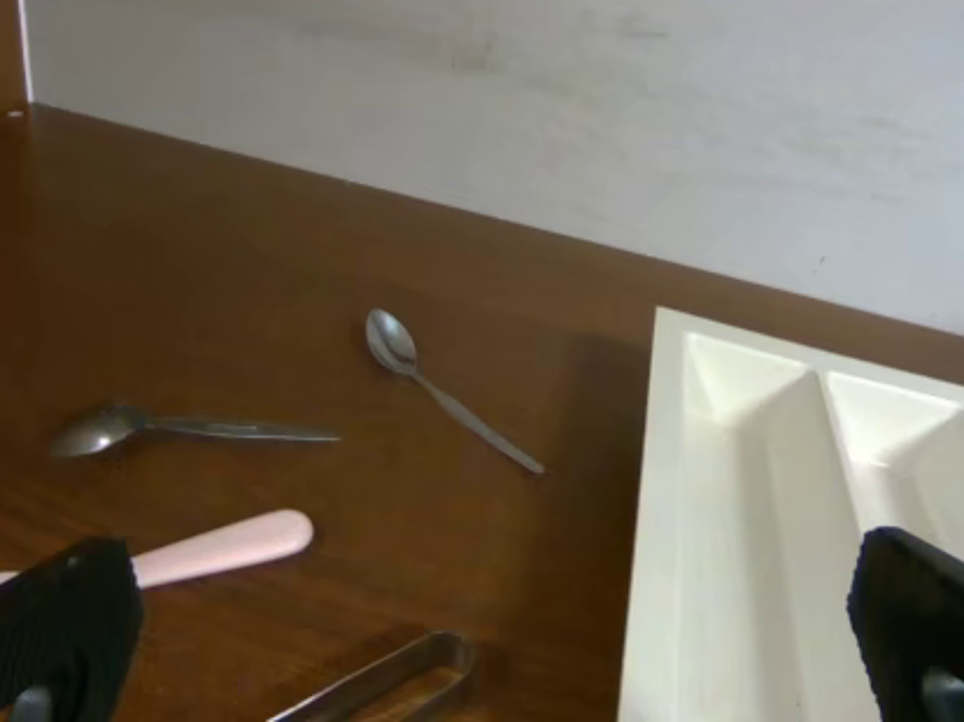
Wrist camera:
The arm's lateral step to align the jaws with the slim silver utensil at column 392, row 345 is 6.3 cm left.
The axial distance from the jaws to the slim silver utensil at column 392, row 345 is 31.2 cm.
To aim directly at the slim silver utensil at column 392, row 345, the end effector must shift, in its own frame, down.
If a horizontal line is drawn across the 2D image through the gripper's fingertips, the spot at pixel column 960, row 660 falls below it.
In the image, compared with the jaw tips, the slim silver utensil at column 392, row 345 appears higher.
